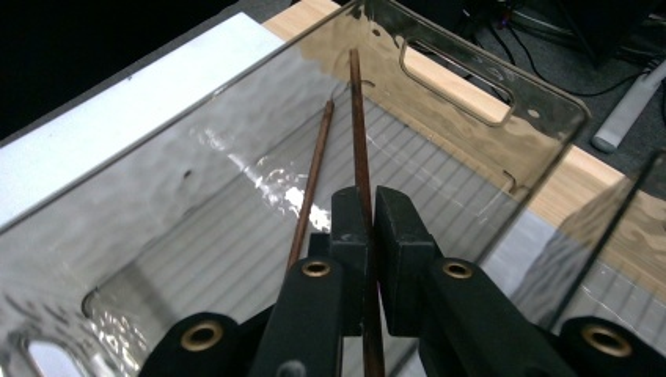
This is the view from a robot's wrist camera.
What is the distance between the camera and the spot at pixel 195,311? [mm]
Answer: 196 millimetres.
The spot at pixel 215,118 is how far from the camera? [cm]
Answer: 19.1 centimetres.
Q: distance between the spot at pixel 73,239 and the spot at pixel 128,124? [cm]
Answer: 12.5 centimetres.
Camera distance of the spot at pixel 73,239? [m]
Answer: 0.169 metres.
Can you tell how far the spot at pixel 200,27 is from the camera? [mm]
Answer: 340 millimetres.
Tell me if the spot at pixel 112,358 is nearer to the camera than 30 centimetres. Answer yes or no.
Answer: Yes.
